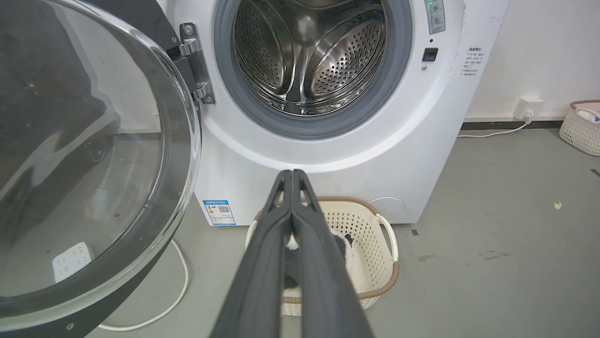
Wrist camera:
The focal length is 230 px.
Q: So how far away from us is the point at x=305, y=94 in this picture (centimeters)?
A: 46 cm
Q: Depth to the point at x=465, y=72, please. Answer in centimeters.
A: 38 cm
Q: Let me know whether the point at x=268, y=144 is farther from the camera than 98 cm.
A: no
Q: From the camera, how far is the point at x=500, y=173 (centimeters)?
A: 82 cm
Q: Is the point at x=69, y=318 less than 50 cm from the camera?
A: yes
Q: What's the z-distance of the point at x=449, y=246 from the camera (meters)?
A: 0.62 m
